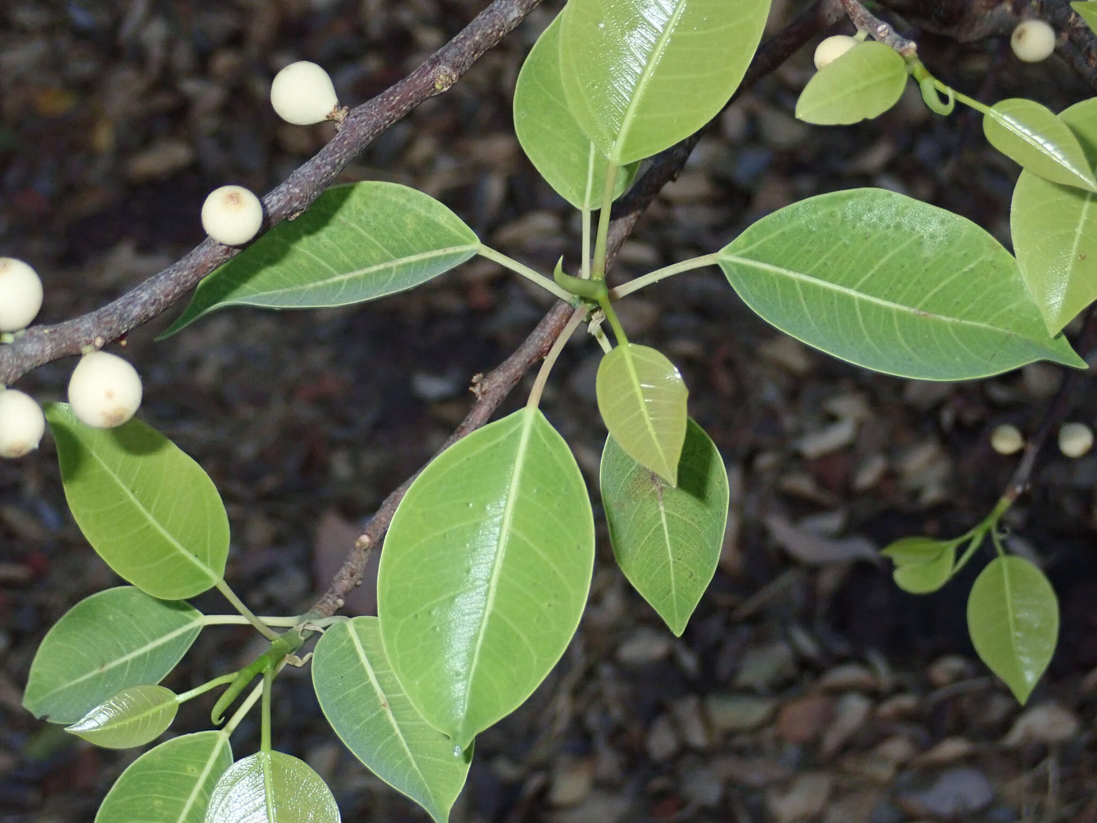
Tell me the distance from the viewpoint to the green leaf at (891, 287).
It's 273 millimeters away.

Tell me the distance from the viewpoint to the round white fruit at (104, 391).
It's 242 millimeters away.

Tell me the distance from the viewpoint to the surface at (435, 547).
It's 270 millimeters away.

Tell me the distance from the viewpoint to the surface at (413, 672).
It's 265 millimeters away.

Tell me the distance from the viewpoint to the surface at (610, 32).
It's 270 millimeters away.

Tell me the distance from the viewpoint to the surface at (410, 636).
It's 267 millimeters away.

